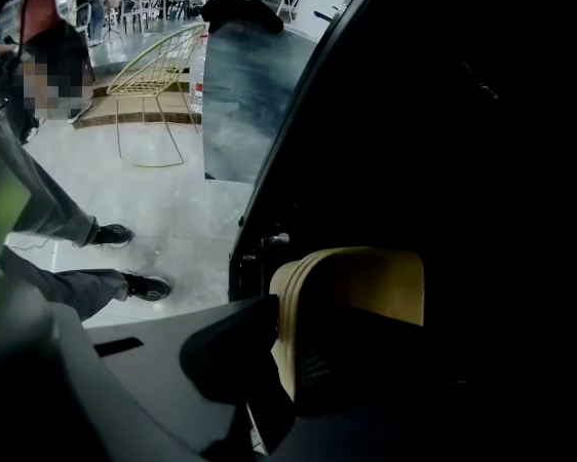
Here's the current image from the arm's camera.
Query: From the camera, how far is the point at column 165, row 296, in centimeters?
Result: About 60.2cm
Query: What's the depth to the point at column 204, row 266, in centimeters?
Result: About 73.5cm
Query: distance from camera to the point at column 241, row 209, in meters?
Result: About 0.908m
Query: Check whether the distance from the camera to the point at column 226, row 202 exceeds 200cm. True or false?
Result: False
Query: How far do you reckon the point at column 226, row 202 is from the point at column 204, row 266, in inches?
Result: About 15.3in
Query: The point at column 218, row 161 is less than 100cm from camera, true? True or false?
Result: True
